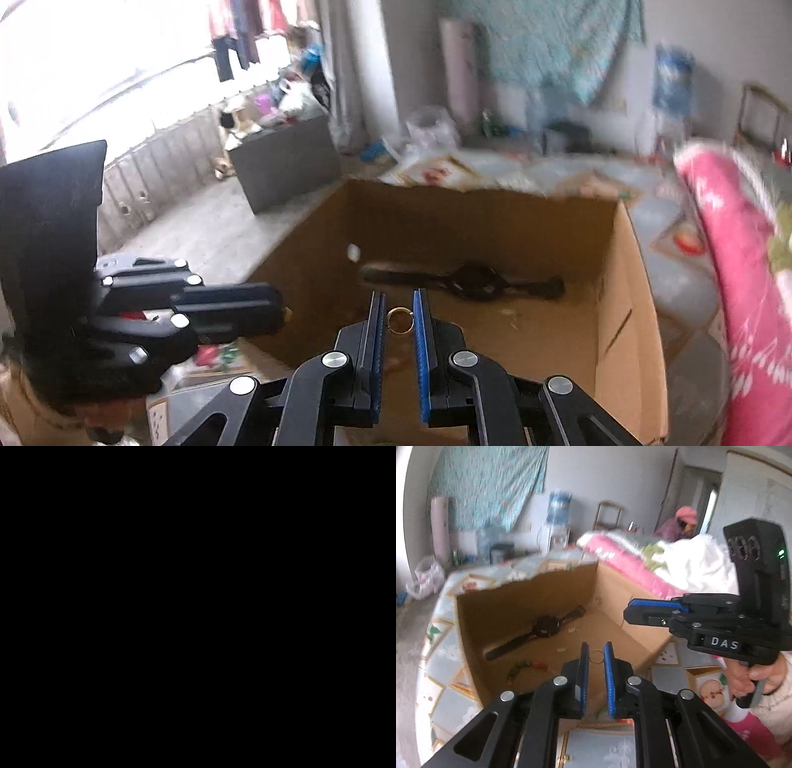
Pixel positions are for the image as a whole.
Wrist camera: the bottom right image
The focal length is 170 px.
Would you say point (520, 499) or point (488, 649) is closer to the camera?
point (488, 649)

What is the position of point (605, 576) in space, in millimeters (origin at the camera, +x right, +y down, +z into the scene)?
(26, -66, 361)

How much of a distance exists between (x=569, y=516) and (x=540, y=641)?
6.745 ft

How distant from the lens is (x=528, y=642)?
0.957 ft

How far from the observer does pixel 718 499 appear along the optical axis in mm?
1650

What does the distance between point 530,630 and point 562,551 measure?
464 millimetres

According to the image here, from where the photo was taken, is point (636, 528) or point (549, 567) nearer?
point (549, 567)

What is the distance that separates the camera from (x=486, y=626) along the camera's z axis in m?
0.251

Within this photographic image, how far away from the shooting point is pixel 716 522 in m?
1.856

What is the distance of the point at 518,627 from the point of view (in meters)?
0.304

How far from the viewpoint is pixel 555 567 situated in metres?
0.564

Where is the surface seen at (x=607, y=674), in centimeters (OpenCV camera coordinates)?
(0.8, 3.6, 8.7)

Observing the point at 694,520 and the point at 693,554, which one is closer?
the point at 693,554

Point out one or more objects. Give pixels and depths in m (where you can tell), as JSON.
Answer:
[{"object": "thin ring", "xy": [597, 657]}, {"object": "open cardboard box", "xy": [497, 612], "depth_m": 0.255}, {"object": "patterned sheet", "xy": [444, 651]}, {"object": "pink hat", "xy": [685, 518], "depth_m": 1.259}, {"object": "black wristwatch", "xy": [544, 627], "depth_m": 0.311}]

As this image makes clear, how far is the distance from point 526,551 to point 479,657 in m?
2.044

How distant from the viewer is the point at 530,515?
5.821 feet

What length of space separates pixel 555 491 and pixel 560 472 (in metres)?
0.283

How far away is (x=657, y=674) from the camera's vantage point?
285 millimetres
